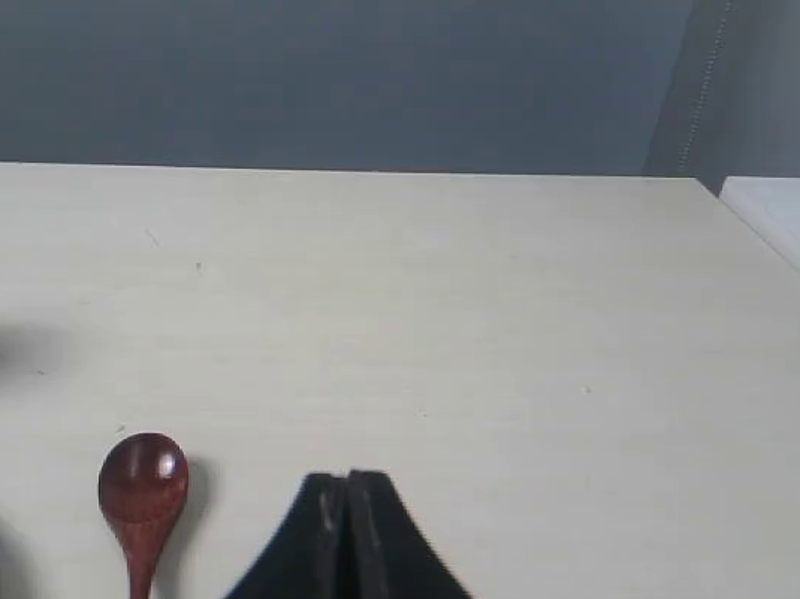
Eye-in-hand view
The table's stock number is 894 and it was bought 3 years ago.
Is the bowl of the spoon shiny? Yes, the spoon's bowl has a bright reflection on it.
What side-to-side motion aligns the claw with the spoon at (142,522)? left 8.7 cm
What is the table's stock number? The table's stock number is 894.
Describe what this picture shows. A dark reddish-brown spoon lies on a pale, mostly empty tabletop, with black gripper fingers at the bottom edge and a grey-blue surface behind the table.
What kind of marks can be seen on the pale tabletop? Small dark specks and scratches
